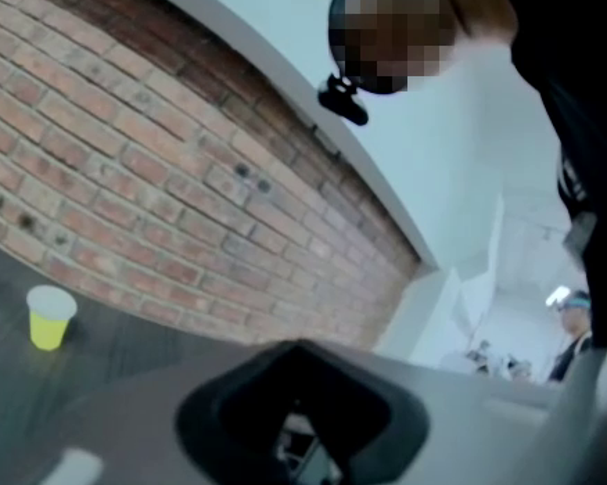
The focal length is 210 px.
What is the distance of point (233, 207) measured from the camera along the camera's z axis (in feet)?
1.562

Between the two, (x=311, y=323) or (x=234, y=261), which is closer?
(x=234, y=261)

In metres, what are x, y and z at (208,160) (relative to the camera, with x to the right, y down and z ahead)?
(-0.210, -0.183, 0.418)

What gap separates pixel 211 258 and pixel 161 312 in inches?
7.07

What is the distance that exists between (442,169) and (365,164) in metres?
0.524

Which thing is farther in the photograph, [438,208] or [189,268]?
[438,208]

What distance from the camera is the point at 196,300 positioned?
1.537 feet

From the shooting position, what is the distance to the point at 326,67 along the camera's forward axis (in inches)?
15.30

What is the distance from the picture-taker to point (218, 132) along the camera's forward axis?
1.361 ft

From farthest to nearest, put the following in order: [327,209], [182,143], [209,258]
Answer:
[327,209] > [209,258] > [182,143]

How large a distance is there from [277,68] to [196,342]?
25.96 inches

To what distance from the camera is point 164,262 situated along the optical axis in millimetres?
410

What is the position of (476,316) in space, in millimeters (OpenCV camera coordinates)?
(2491, 1078, 2481)

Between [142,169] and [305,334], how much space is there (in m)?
0.690

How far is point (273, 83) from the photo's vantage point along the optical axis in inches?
17.81

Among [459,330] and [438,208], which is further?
[459,330]

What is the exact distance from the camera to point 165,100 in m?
0.333

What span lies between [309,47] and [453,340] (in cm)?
312.1

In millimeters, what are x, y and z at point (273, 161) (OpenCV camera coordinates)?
(-75, -208, 509)

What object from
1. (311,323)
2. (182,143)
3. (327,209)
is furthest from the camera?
(311,323)

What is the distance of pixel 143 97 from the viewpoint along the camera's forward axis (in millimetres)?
306

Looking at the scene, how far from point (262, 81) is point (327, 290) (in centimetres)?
66.7

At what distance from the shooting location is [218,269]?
19.17 inches
